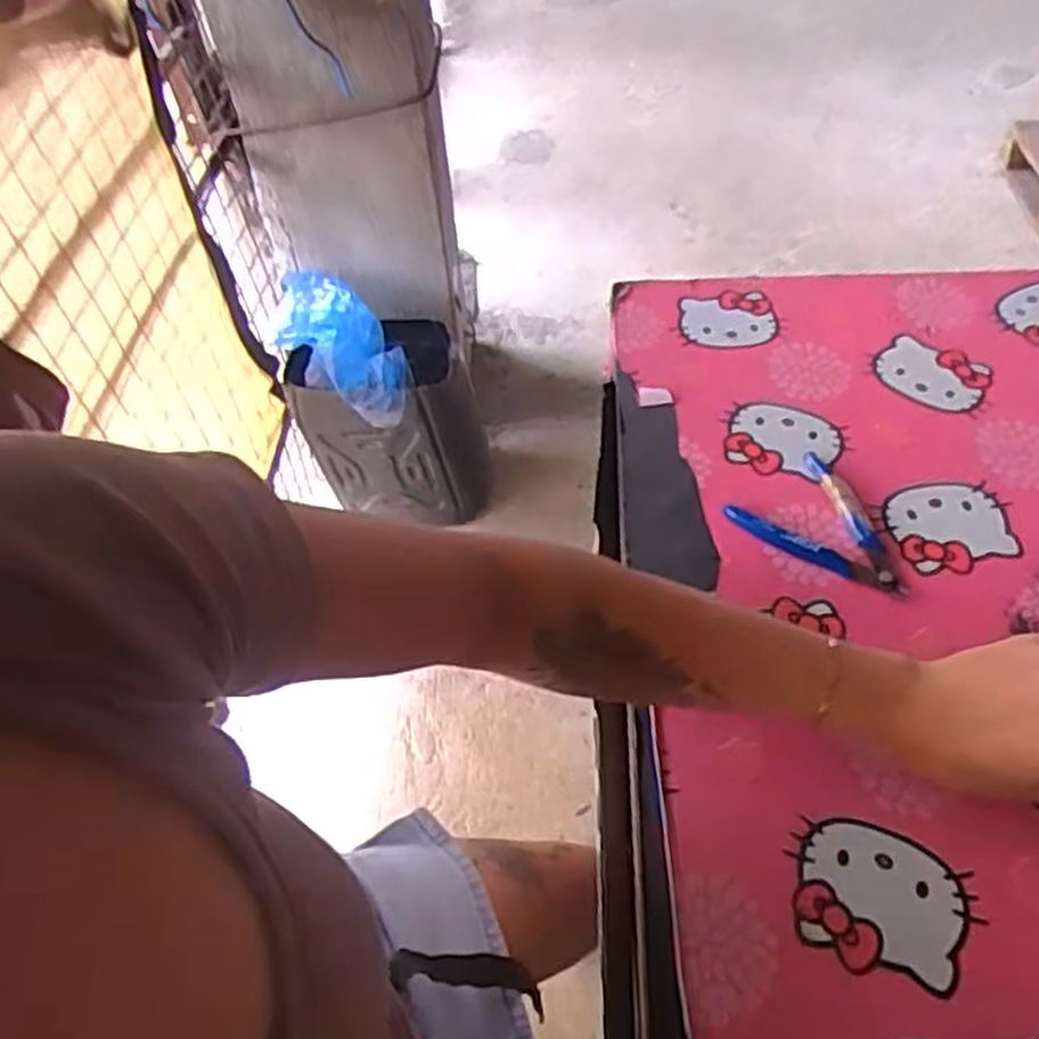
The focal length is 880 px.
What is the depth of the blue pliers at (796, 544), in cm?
56.7
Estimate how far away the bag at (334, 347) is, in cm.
143.2
